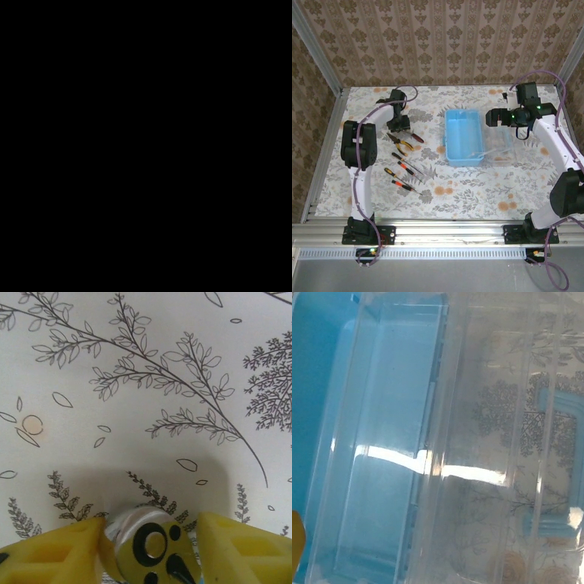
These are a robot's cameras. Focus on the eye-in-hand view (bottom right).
How far left/right must the TCP travel to sit in line with the blue case @ 302,419? Give it in inches. Format: JSON Positive means left.
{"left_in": 5.9}
After a 5.3 inches push forward along its pointing axis, is the end effector still shy of the blue case @ 302,419? Format: JSON
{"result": true}
